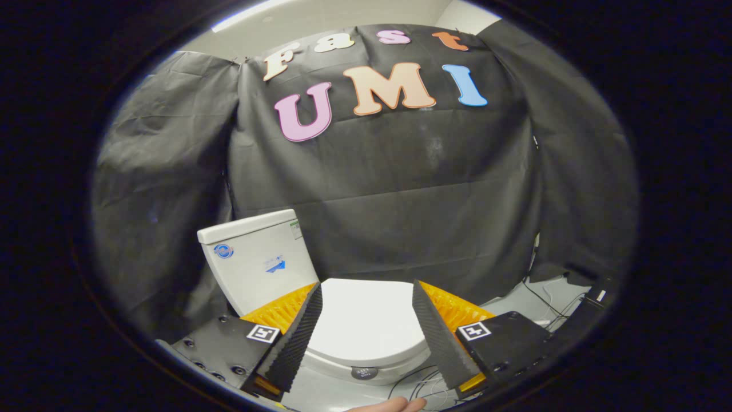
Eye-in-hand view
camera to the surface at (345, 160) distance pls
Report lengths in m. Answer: 0.700 m
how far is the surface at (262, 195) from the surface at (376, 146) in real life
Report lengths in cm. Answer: 55.2 cm
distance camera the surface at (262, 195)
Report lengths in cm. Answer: 74.6 cm
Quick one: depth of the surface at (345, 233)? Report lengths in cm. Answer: 74.7 cm
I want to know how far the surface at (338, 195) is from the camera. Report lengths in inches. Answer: 28.6 in
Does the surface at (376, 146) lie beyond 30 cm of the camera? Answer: yes
